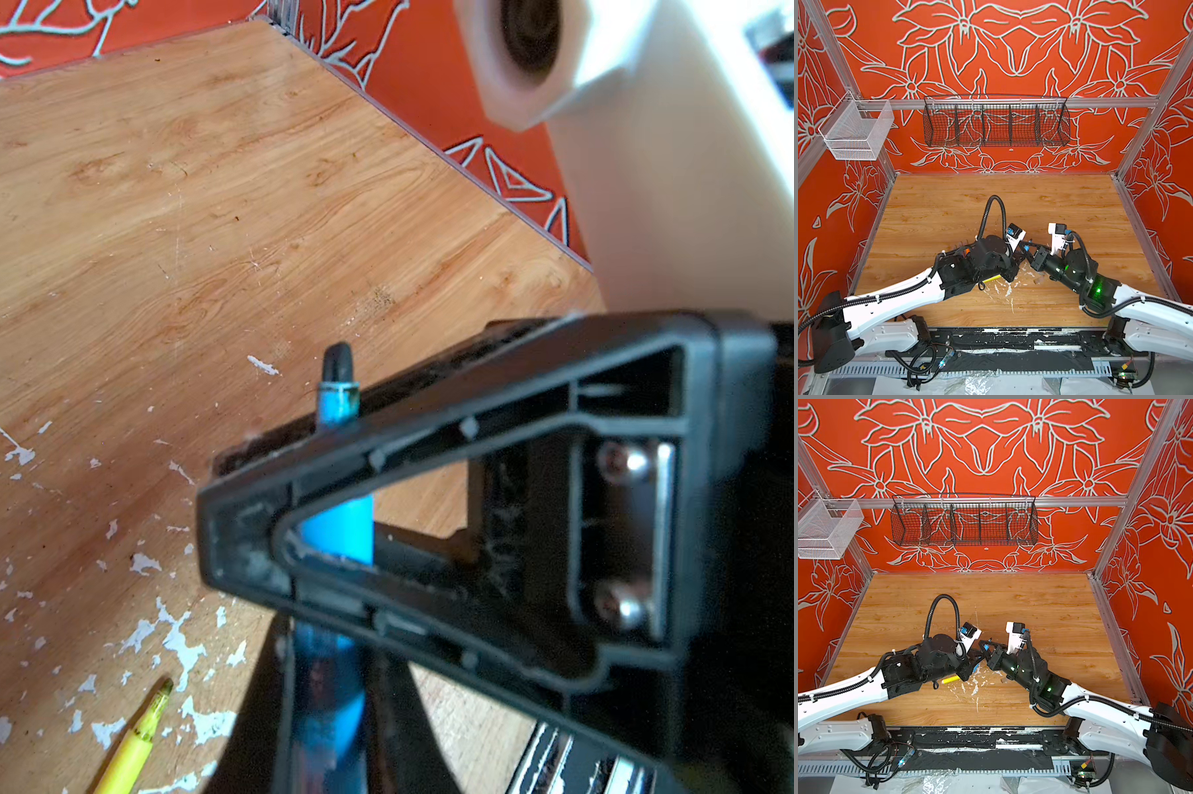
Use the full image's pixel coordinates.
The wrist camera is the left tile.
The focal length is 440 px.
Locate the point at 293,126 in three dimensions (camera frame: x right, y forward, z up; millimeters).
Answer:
(-125, 510, 302)

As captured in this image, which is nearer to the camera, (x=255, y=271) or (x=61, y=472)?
(x=61, y=472)

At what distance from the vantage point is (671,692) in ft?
0.25

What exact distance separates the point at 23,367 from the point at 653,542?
0.37m

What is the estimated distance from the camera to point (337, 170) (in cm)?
49.9

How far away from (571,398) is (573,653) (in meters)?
0.04

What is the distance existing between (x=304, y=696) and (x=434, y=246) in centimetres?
45.9

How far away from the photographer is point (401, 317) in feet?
1.40

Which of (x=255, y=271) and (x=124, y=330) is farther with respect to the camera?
(x=255, y=271)

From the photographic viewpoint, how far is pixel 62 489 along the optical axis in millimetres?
259

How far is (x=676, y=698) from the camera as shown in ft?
0.25

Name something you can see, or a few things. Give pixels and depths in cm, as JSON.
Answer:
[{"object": "blue pen", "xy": [326, 686], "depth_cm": 8.3}]

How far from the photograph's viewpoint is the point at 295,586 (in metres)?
0.08

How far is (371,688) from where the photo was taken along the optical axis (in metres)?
0.08

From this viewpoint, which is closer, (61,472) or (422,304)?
(61,472)

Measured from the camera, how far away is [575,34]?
0.08 meters

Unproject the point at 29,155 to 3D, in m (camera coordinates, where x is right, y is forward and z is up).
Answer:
(-0.348, 0.364, 0.215)

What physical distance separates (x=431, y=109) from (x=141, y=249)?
466 millimetres
